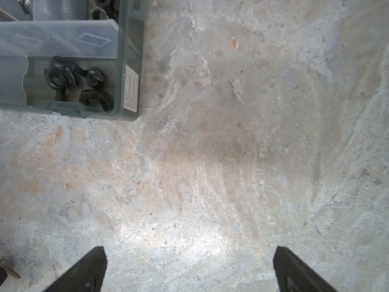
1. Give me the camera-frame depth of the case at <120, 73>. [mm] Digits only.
146
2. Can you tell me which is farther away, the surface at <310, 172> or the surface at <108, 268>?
surface at <108, 268>
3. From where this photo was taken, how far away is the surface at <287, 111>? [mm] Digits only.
172
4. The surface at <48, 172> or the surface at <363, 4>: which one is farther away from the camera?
surface at <48, 172>
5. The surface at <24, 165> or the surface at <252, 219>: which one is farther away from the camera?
surface at <24, 165>
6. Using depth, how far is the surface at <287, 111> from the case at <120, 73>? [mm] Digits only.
156
